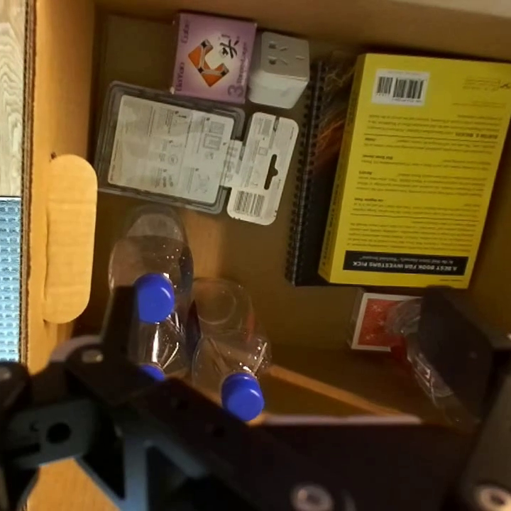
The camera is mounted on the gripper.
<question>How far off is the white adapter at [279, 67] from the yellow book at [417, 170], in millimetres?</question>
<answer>Straight line: 160 mm.</answer>
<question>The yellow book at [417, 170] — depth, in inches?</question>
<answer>18.5 in or so.</answer>
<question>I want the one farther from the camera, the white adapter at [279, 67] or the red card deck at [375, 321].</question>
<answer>The red card deck sits farther back.</answer>
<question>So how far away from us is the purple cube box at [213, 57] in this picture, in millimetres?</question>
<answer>About 409 mm from the camera.</answer>
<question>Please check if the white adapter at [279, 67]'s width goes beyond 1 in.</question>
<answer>yes</answer>
